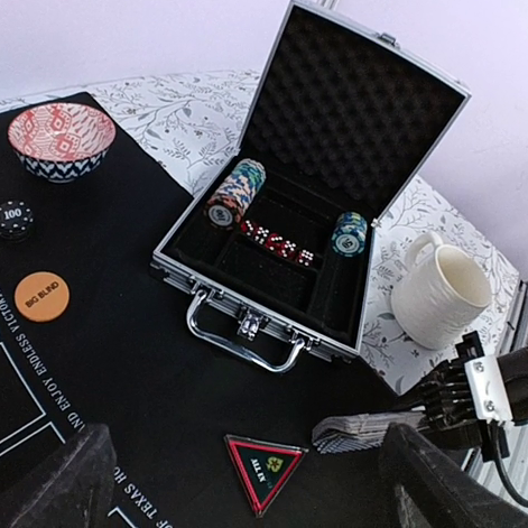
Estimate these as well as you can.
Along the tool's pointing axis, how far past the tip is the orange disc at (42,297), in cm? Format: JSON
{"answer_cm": 18.2}
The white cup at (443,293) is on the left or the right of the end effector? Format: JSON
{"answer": "right"}
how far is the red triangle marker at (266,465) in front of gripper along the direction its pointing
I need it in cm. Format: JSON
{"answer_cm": 10.5}
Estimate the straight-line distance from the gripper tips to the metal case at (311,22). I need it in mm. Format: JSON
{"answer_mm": 375}
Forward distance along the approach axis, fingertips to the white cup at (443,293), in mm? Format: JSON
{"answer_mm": 245}
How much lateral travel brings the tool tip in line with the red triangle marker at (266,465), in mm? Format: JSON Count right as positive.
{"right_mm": 14}
